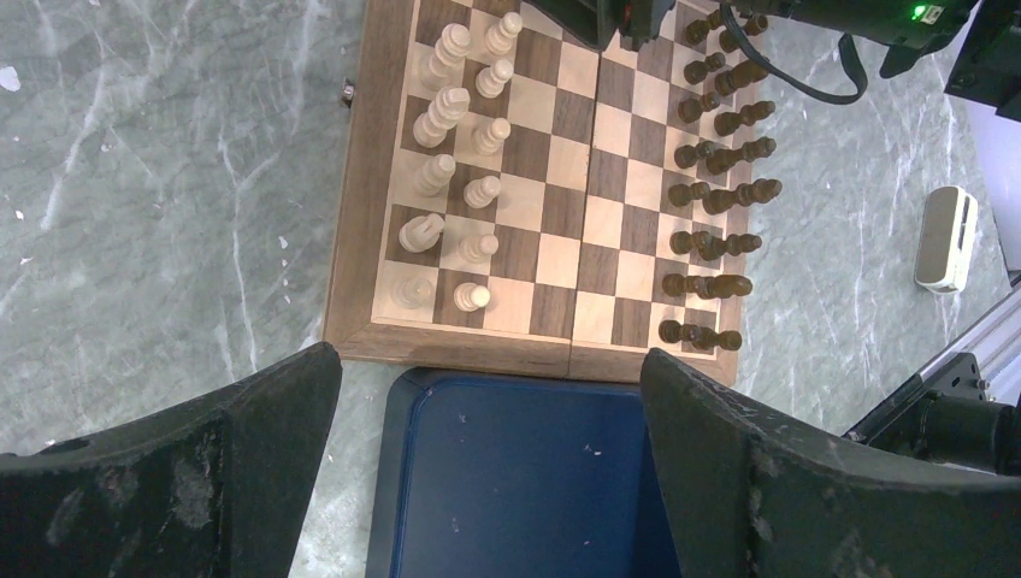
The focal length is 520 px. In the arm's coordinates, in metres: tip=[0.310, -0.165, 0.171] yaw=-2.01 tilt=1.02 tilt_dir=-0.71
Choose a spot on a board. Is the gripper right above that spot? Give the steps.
Board: at (579, 217)
Spot straight below the gripper: (391, 340)
Error right in the picture ≈ 0.115 m
Error up in the picture ≈ 0.078 m
Picture right, in the arm's axes = (cos(yaw), sin(yaw)) = (cos(-2.01), sin(-2.01)) = (-0.425, -0.905)
Picture up, in the arm's axes = (-sin(yaw), cos(yaw)) = (0.905, -0.425)
Move = error right · picture right + error up · picture up = 0.115 · (-0.425, -0.905) + 0.078 · (0.905, -0.425) = (0.022, -0.137) m
Goal = tip + move = (0.310, -0.165) + (0.022, -0.137) = (0.332, -0.302) m
Length of the move = √(0.022² + (-0.137)²) = 0.139 m
Lined up (within 0.02 m)? 0.139 ≥ 0.02, so no
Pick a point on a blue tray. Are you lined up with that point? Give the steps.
Blue tray: at (519, 488)
Spot straight below the gripper: (391, 340)
Error right in the picture ≈ 0.089 m
Error up in the picture ≈ -0.093 m
Picture right, in the arm's axes = (cos(yaw), sin(yaw)) = (cos(-2.01), sin(-2.01)) = (-0.425, -0.905)
Picture up, in the arm's axes = (-sin(yaw), cos(yaw)) = (0.905, -0.425)
Move = error right · picture right + error up · picture up = 0.089 · (-0.425, -0.905) + (-0.093) · (0.905, -0.425) = (-0.122, -0.041) m
Goal = tip + move = (0.310, -0.165) + (-0.122, -0.041) = (0.188, -0.206) m
Length of the move = √((-0.122)² + (-0.041)²) = 0.129 m
Lined up (within 0.02 m)? 0.129 ≥ 0.02, so no
